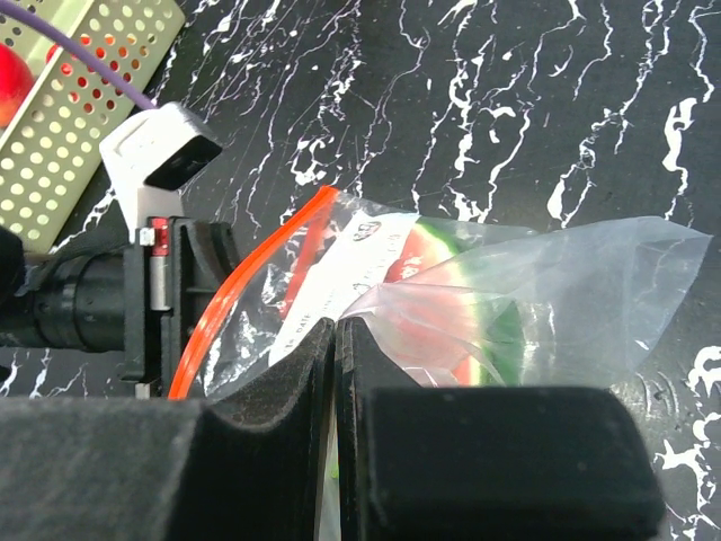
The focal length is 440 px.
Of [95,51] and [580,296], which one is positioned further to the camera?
[95,51]

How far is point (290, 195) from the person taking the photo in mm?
342

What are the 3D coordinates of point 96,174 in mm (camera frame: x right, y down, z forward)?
(-247, -94, 410)

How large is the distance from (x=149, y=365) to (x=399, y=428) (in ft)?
0.752

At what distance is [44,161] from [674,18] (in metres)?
0.486

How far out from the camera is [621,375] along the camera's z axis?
0.247m

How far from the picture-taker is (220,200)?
0.360 metres

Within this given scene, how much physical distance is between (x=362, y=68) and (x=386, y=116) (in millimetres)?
54

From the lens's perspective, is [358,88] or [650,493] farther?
[358,88]

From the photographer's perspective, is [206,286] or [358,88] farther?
[358,88]

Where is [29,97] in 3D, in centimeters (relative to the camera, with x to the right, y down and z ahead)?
(-25.3, -13.5, 33.4)

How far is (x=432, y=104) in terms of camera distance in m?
0.330

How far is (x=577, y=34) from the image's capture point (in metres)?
0.312

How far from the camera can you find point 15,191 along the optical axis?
354mm

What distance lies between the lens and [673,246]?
0.256 m

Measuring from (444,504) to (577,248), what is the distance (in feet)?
0.892

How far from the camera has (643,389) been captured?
241mm

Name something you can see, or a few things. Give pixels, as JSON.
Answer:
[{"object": "watermelon slice", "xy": [451, 327]}]
